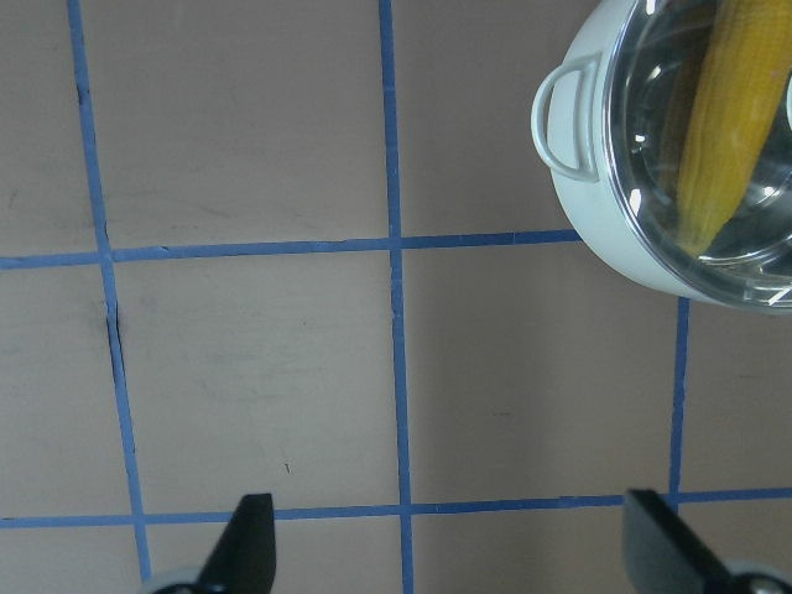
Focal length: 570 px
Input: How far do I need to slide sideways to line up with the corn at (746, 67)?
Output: right: 0.208 meters
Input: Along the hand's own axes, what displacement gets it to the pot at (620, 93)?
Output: right: 0.115 meters, up: 0.157 meters and forward: 0.185 meters
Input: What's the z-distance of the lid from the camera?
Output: 0.386 meters
